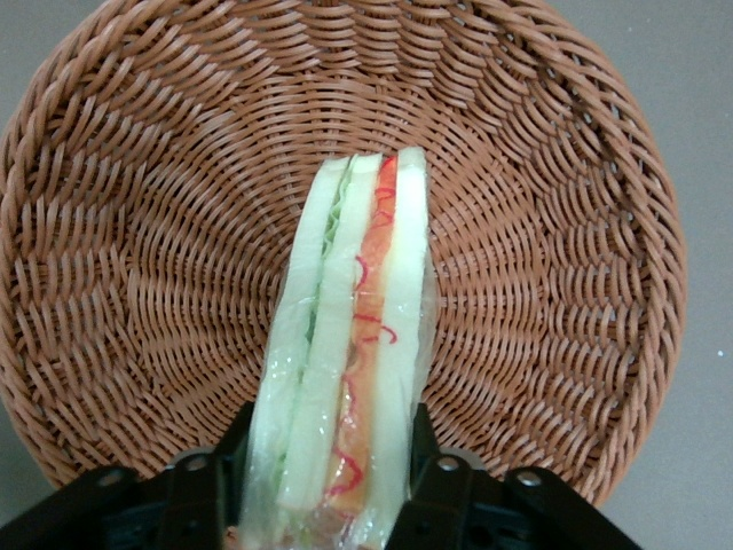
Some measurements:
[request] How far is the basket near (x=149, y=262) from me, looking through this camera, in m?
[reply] approximately 0.223 metres
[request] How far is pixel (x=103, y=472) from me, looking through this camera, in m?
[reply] approximately 0.109 metres
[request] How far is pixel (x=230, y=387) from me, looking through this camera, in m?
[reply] approximately 0.234 metres
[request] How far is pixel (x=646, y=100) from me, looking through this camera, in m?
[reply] approximately 0.218 metres
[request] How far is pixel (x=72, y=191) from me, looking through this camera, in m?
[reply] approximately 0.196 metres
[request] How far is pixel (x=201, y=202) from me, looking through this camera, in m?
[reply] approximately 0.218 metres
